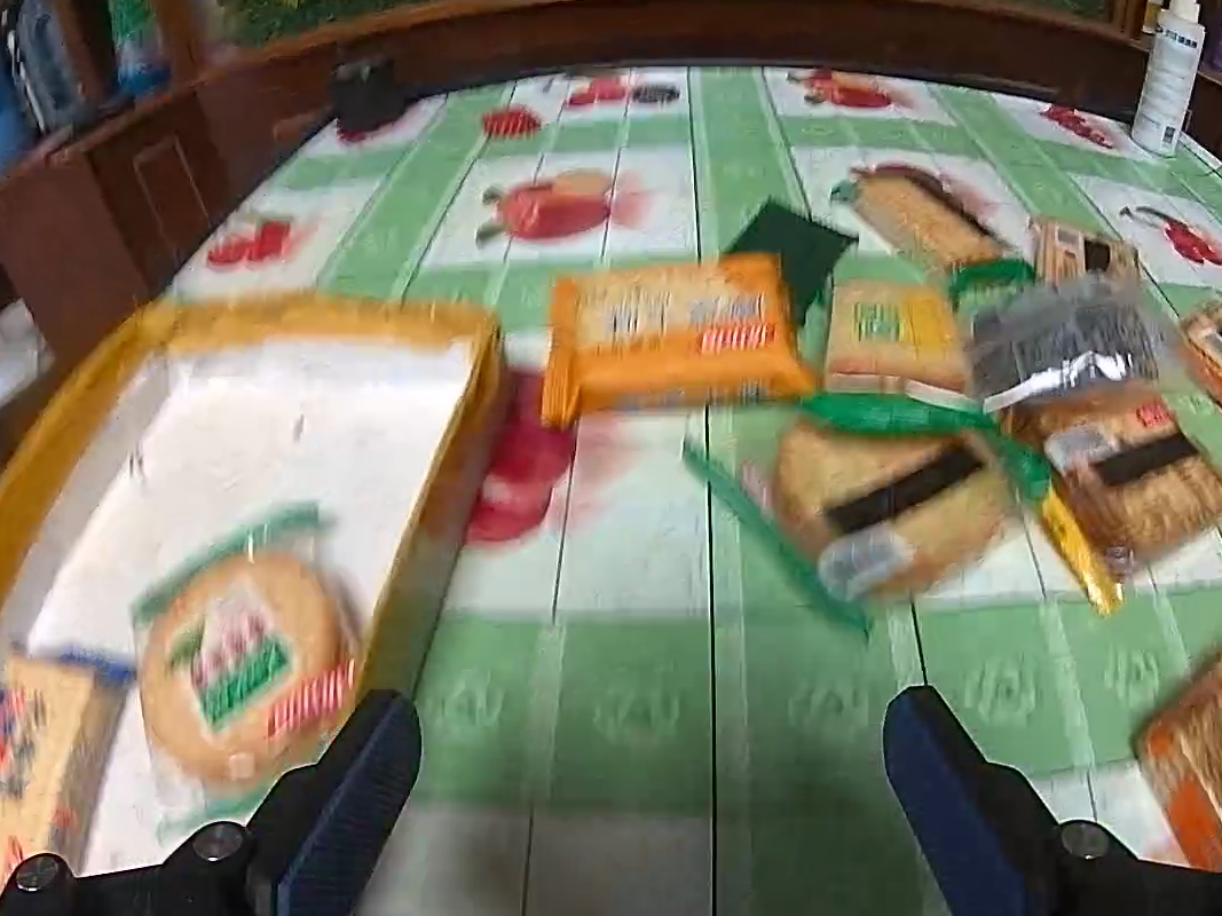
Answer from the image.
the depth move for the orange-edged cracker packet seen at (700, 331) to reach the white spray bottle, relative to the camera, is farther
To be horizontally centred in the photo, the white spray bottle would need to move left.
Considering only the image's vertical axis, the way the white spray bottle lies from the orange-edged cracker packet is up.
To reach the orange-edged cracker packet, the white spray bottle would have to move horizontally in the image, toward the left.
